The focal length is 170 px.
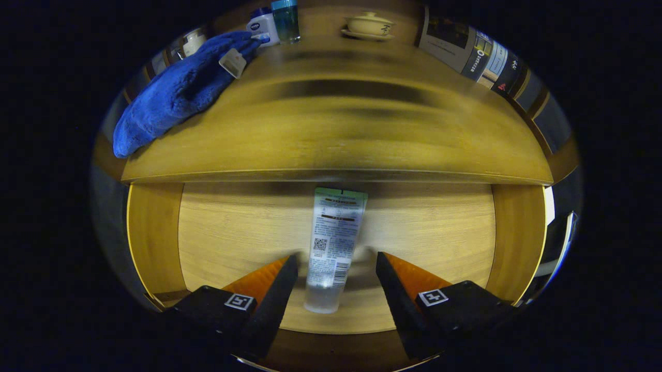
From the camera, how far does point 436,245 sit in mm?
157

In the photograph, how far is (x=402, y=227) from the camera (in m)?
0.16

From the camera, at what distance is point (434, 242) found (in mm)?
157

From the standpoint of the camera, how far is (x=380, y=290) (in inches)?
6.14

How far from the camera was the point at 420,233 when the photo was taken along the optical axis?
0.16 metres
